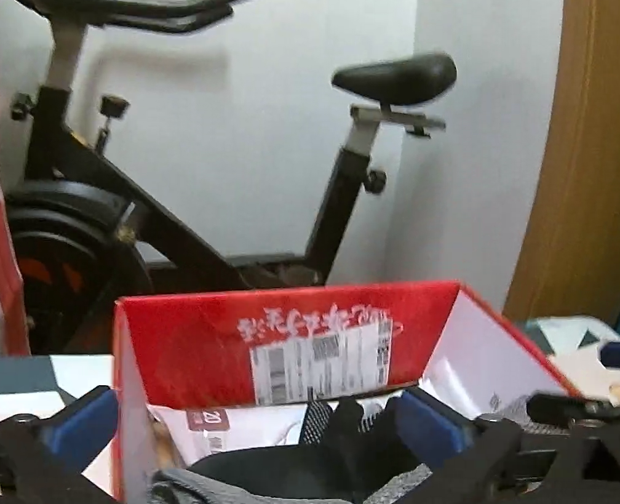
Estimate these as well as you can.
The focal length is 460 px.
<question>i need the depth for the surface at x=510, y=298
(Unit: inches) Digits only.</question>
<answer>31.1</answer>
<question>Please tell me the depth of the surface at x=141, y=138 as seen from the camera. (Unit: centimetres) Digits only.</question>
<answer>102.1</answer>
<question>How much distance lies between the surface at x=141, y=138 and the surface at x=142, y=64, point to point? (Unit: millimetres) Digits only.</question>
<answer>180</answer>
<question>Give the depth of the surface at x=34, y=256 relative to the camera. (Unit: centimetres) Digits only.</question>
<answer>76.9</answer>
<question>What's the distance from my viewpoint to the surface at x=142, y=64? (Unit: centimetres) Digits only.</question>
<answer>96.0</answer>
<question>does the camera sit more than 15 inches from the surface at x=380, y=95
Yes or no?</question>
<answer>Yes.</answer>
